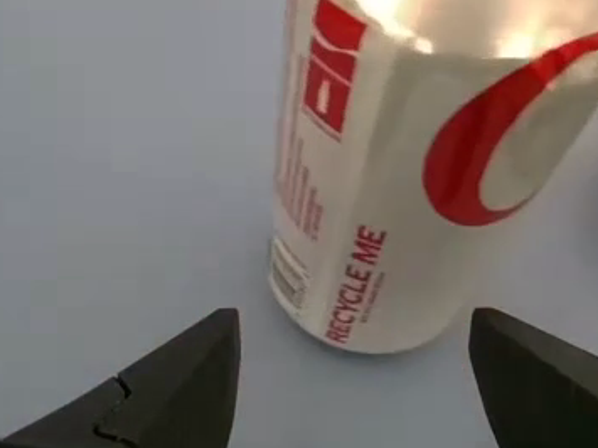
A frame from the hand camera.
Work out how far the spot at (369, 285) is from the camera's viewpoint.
That's 138 millimeters.
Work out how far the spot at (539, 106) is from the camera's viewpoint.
That's 96 millimeters.
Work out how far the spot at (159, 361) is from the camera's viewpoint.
That's 80 millimeters.
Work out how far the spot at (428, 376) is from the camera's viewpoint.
That's 175 millimeters.
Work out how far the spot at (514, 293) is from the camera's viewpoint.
That's 199 millimeters.
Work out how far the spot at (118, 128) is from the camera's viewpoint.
That's 225 millimeters.
